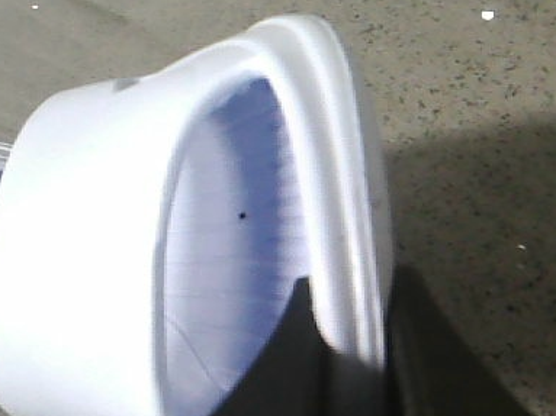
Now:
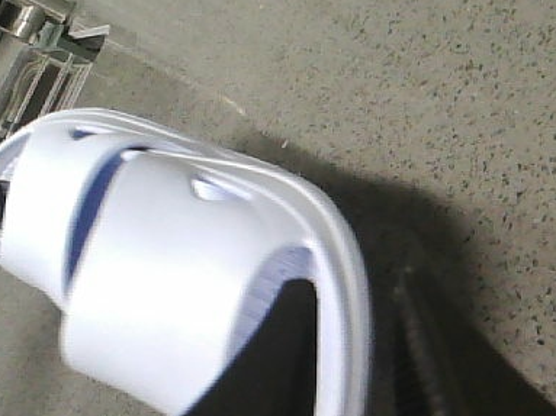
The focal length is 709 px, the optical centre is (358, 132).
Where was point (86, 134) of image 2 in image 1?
moved
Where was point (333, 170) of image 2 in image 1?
hidden
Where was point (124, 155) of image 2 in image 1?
moved
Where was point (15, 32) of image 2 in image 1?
out of view
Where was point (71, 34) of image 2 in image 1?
out of view
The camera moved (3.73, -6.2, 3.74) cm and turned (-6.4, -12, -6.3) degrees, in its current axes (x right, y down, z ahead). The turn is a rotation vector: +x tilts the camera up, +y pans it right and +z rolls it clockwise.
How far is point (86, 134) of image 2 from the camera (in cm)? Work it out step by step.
Same point in image 1: it moved, so can't triangulate
Depth by eye: about 35.1 cm
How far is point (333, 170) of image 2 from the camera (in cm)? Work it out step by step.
Same point in image 1: hidden, so can't triangulate
Depth by eye: about 38.5 cm
